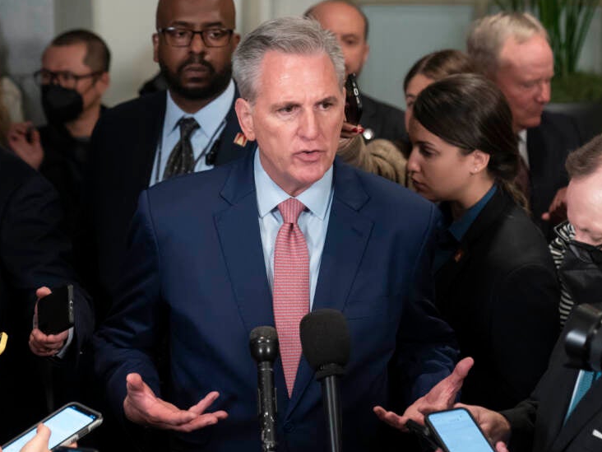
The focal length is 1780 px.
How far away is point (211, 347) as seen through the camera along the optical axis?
4.03 meters

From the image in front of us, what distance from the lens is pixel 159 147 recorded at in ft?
20.0

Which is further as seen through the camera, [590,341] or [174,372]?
[174,372]

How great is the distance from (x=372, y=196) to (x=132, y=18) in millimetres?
4959

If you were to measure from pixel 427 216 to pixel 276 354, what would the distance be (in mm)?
1321

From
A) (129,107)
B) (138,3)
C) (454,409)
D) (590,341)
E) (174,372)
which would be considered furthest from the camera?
(138,3)

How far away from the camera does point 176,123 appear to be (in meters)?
6.04

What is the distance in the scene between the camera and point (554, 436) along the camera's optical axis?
385 centimetres

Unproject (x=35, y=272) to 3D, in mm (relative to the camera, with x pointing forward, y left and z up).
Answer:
(4685, 700, -122)

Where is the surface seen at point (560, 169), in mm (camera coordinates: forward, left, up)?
(7079, -1035, 226)

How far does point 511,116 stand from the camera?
5611 millimetres

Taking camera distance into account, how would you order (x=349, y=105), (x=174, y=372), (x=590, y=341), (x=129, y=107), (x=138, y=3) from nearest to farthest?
(x=590, y=341)
(x=174, y=372)
(x=349, y=105)
(x=129, y=107)
(x=138, y=3)

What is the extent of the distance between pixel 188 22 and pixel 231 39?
174mm

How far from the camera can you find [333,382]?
295 centimetres

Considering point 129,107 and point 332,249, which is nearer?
point 332,249

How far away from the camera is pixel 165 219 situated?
417 centimetres

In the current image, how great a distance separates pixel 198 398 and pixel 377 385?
418mm

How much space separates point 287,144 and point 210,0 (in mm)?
2113

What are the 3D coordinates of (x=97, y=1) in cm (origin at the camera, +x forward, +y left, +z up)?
(889, 102, 112)

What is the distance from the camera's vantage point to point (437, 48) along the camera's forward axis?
36.0 feet

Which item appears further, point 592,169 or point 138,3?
point 138,3

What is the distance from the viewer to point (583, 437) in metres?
3.71

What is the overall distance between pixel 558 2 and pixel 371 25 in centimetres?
120
